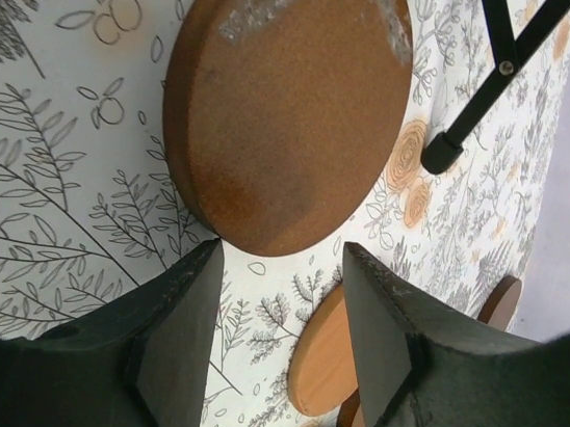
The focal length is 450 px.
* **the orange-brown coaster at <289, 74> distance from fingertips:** 57 millimetres
